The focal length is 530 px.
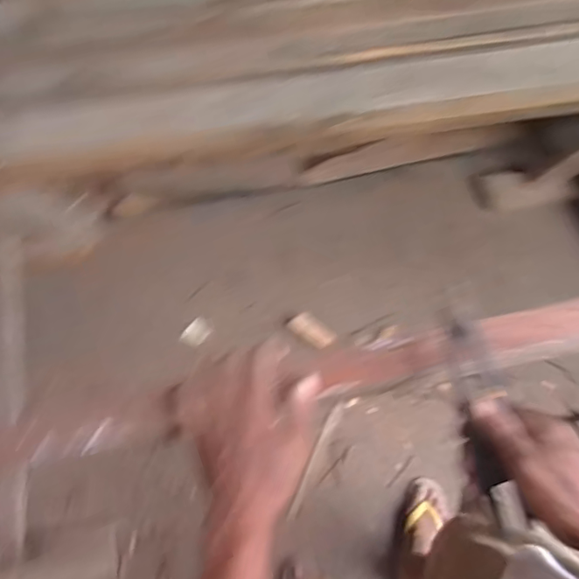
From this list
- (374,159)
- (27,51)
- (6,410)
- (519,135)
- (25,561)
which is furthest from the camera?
(374,159)

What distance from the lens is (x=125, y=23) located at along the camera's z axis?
0.643m

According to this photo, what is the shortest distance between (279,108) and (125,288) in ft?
3.406

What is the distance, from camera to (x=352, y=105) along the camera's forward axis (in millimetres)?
650

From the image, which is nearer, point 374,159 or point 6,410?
point 6,410

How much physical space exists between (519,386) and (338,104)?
0.969 metres

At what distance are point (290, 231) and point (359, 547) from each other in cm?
90.4

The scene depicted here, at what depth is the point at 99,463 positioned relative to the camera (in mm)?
1232

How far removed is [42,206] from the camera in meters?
1.459

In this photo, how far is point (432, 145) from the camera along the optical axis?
152.7cm

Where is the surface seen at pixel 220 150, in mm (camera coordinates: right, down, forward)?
(-91, -183, 702)

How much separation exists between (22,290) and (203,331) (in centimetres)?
51.2

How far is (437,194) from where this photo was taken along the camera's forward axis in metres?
1.562

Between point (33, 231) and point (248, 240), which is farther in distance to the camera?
point (248, 240)

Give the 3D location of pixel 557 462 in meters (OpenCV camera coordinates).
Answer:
(0.209, 0.135, 0.414)

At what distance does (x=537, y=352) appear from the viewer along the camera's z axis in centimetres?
52.3

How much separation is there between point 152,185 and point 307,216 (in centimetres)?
47.3

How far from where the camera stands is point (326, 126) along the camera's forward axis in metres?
0.658

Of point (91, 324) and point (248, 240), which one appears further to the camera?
point (248, 240)

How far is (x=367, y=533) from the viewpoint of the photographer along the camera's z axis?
122.2cm

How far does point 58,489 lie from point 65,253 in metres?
0.633

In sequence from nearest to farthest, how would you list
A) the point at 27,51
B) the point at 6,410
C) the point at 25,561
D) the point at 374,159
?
the point at 27,51 → the point at 25,561 → the point at 6,410 → the point at 374,159

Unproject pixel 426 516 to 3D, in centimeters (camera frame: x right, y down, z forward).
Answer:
(30.2, 50.1, 117.2)
